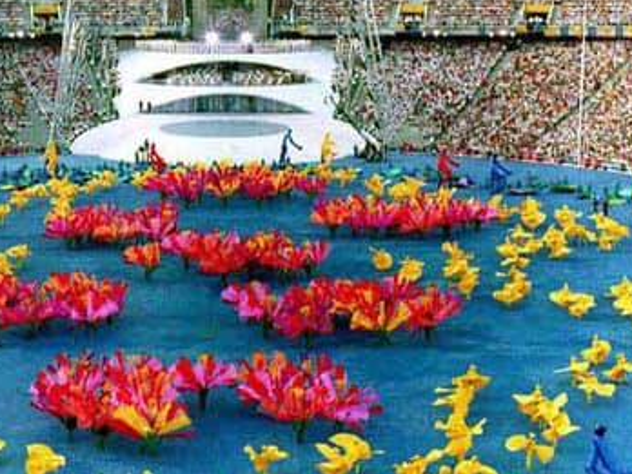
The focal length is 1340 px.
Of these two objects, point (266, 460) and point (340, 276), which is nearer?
point (266, 460)

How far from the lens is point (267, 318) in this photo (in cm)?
3644

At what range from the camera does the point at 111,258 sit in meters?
46.6

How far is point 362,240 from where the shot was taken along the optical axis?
163 feet

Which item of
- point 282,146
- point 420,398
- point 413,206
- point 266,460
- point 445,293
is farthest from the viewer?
point 282,146

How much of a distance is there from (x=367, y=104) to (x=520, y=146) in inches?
407

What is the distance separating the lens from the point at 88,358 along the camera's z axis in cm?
3162

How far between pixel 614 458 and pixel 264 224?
2703 centimetres

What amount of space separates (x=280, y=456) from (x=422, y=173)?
4000cm

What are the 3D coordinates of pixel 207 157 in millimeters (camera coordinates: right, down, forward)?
(-5691, -4213, 70274)

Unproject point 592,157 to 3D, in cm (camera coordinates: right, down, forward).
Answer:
(1406, -406, 6932)

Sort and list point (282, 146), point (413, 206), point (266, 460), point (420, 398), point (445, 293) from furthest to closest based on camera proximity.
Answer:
point (282, 146), point (413, 206), point (445, 293), point (420, 398), point (266, 460)

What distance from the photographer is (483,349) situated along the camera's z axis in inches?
1409

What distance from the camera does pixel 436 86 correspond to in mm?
80604

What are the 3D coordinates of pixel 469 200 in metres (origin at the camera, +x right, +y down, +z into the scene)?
(5.83, -1.38, 51.51)

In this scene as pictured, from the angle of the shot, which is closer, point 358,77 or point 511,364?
point 511,364

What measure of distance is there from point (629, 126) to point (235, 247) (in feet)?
113

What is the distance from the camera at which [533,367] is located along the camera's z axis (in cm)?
3410

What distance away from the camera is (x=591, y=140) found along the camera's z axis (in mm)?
70720

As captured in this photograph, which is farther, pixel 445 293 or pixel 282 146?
pixel 282 146

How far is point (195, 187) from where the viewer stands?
5603cm

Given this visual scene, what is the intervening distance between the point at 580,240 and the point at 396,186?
840cm

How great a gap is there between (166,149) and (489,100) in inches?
764
